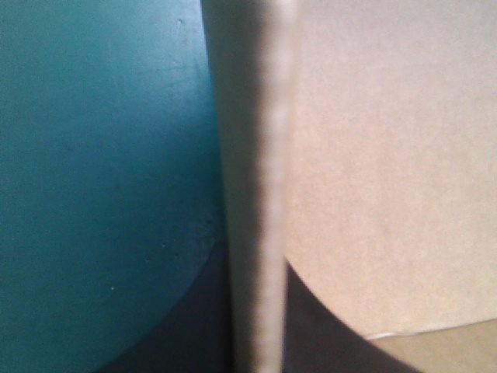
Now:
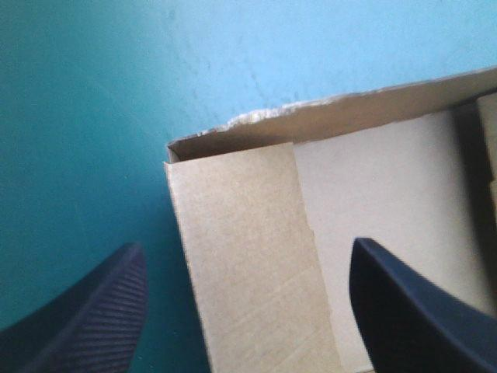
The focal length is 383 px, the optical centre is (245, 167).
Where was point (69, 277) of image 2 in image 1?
[93, 145]
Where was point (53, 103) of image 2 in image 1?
out of view
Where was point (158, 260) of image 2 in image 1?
[206, 147]
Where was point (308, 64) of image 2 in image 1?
out of view
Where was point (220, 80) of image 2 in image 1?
out of view
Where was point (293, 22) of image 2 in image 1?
out of view
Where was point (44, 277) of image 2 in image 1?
[62, 138]
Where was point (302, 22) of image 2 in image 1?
out of view
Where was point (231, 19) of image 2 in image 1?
out of view
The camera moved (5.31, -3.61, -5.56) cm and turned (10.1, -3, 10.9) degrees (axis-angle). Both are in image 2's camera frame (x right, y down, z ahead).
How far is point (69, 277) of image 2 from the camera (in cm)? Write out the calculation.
Match in image 1: (93, 145)
Lens distortion: small
Corrected for the turn = (93, 145) rotated by (-10.1, 3, -10.9) degrees = (119, 239)
Parallax in x = 119 - 69 = 50 px
Pixels from centre = 119 - 245 = -126 px
Depth = (focal length * move right - pixels from centre * move ahead) / parallax = (383 * 5.31 - (-126) * (-5.56)) / 50 = (2033.73 - 700.56) / 50 = 1333.17 / 50 = 26.7 cm
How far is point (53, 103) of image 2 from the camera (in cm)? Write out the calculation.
Match in image 1: out of view, so can't triangulate
Depth by eye ~ 27.1 cm
